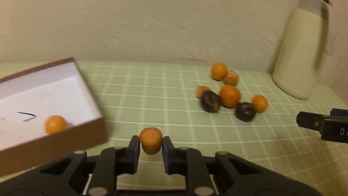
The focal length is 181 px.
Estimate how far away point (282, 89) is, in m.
0.37
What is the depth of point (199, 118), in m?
0.28
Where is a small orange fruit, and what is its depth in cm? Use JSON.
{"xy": [151, 141], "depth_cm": 14.1}
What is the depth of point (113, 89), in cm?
33.5
